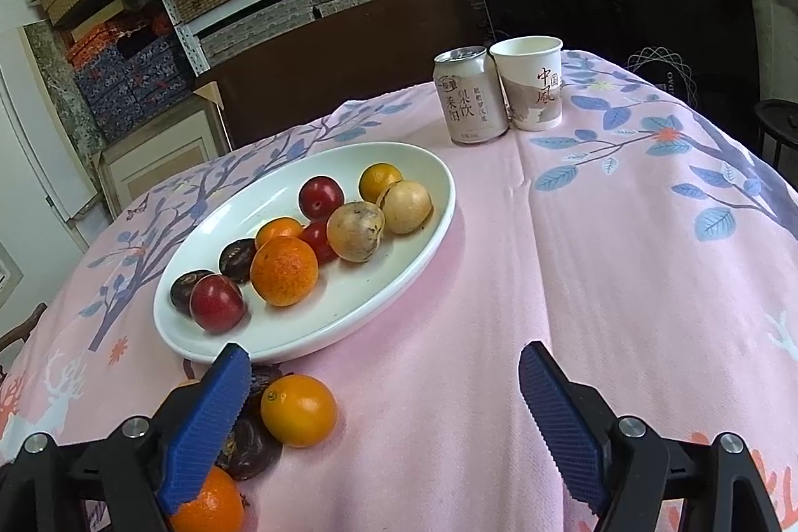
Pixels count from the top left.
**Putting the pale yellow round fruit at column 406, row 203 and the paper cup in a lunchbox without changing their sideways order in the image, on which side does the pale yellow round fruit at column 406, row 203 end up: right or left?
[A] right
[B] left**
B

**To shove the paper cup toward the middle of the image, which side of it do you press on, right or left?
[A] right
[B] left**
A

